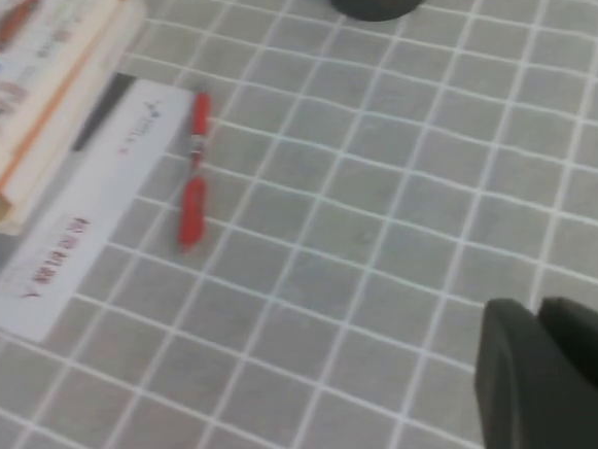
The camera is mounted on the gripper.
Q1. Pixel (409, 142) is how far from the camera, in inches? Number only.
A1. 17

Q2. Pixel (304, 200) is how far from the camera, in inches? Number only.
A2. 17

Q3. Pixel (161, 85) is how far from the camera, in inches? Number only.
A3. 19

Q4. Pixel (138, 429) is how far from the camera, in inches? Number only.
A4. 14

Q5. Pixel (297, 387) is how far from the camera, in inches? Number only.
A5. 14

